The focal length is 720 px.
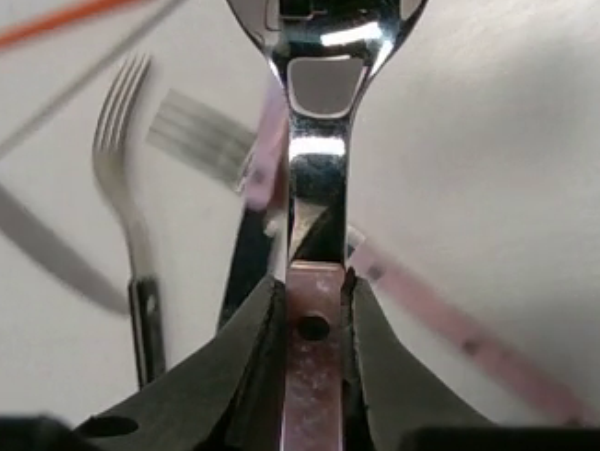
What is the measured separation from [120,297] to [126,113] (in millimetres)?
87

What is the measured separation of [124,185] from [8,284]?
92 mm

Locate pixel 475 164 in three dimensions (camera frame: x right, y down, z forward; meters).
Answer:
(0.067, -0.023, 0.271)

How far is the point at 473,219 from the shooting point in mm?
274

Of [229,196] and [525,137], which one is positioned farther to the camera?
[229,196]

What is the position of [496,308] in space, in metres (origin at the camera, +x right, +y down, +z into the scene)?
(0.075, 0.032, 0.273)

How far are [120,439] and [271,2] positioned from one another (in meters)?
0.077

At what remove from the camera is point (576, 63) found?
252 mm

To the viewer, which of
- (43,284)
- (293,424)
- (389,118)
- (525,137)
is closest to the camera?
(293,424)

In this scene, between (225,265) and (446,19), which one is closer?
(446,19)

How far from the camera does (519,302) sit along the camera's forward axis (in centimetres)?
26.9

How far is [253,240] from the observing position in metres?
0.314

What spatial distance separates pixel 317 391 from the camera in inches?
4.98

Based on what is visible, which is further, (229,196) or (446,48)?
(229,196)

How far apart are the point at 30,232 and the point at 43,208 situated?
0.015m

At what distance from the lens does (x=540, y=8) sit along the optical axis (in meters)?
0.255

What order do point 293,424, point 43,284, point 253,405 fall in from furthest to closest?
point 43,284 > point 293,424 > point 253,405

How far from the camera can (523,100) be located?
0.856ft

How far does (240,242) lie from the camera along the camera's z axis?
31.7 centimetres

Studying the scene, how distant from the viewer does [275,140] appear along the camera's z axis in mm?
305

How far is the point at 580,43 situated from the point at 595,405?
133mm

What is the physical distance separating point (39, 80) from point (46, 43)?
0.71 inches

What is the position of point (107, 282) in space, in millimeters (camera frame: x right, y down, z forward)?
(-92, 27, 352)
